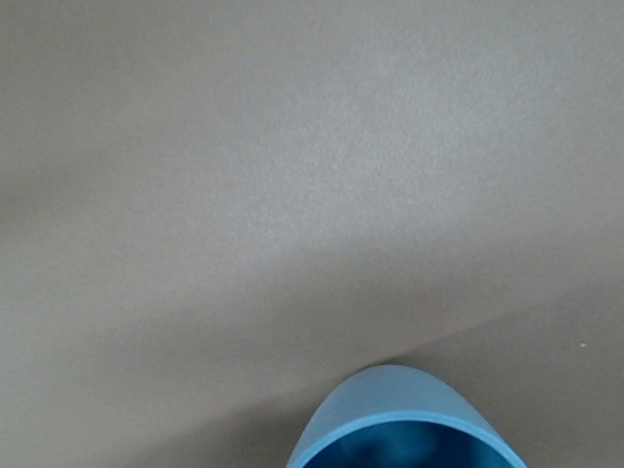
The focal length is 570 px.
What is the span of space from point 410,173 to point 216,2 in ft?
0.351

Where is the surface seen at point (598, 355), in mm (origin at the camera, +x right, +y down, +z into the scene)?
(124, 52, 237)

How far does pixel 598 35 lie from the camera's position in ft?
0.763

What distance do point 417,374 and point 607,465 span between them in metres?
0.099

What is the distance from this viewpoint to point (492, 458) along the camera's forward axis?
0.629 ft

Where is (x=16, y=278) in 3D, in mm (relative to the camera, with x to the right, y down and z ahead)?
(-132, 20, 257)

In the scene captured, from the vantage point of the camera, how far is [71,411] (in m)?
0.257

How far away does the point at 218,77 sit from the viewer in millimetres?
246

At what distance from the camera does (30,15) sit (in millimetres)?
251

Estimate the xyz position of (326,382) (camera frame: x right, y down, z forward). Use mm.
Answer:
(7, 66, 247)

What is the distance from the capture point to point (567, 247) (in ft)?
0.775

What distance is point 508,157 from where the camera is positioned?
0.237 m

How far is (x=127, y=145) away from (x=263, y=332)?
9.9cm

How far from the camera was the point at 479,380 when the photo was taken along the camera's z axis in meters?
0.242

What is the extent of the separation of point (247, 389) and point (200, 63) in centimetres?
14.1

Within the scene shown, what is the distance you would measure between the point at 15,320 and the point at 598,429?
26.5 cm

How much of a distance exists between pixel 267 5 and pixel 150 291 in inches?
5.14

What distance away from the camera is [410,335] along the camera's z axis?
243 mm
